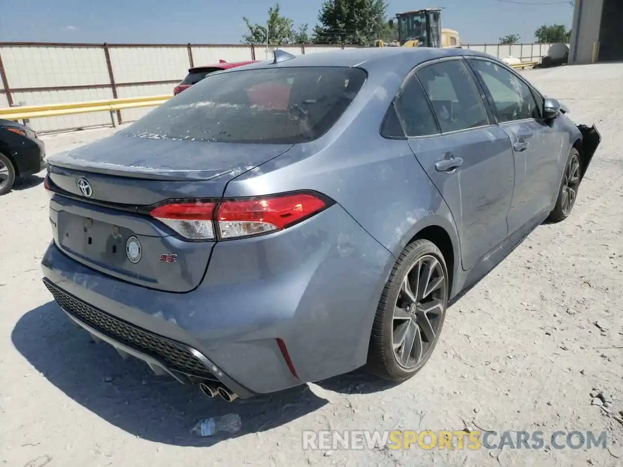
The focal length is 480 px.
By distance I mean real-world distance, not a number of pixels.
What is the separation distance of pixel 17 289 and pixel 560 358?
387 centimetres

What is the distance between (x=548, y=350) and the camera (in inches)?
108

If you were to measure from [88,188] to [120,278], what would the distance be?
44 centimetres

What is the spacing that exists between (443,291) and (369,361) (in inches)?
25.8

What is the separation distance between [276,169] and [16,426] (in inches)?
72.3

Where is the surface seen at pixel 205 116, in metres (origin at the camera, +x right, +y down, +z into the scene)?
(-0.57, -0.63, 2.60)

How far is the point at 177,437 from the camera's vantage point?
2.27 metres

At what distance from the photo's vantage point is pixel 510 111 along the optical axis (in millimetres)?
3498

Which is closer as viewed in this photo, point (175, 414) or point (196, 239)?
point (196, 239)

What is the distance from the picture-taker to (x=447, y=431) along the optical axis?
7.30ft

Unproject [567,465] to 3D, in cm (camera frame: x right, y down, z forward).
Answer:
(107, 97, 201)

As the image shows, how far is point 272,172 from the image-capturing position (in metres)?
1.88

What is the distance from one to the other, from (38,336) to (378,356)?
228 centimetres

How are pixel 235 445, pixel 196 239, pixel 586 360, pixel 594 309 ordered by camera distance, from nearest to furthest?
1. pixel 196 239
2. pixel 235 445
3. pixel 586 360
4. pixel 594 309

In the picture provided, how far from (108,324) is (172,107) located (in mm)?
1374

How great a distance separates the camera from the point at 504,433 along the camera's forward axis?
219 centimetres

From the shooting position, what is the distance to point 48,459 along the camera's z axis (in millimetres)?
2158

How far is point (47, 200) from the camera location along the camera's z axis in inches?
243

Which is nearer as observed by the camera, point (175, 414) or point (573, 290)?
point (175, 414)

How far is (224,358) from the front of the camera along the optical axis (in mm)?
1908

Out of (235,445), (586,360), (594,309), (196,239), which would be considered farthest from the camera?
(594,309)

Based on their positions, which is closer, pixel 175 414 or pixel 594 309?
pixel 175 414

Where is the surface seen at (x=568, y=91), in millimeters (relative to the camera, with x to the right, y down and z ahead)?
(8669, -4798, 16219)
